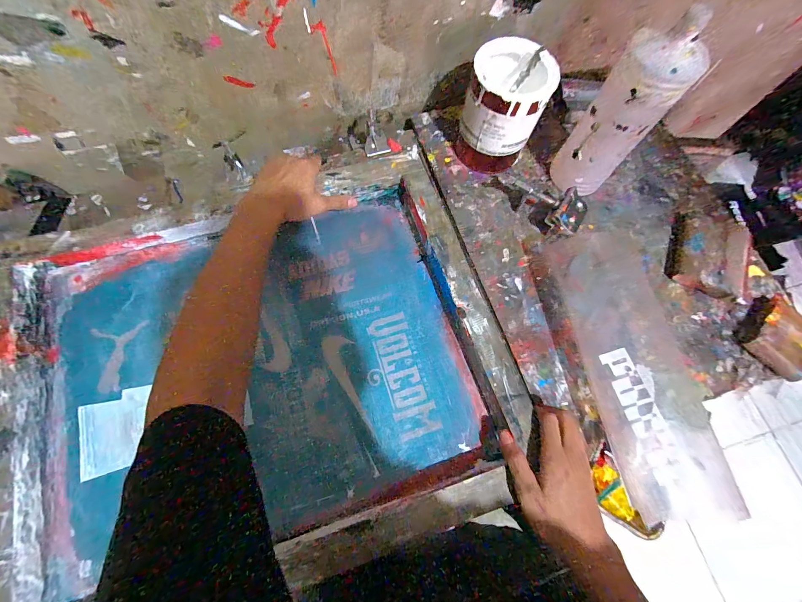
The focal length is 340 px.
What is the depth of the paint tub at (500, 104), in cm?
49.7
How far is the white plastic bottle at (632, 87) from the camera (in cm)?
43.9
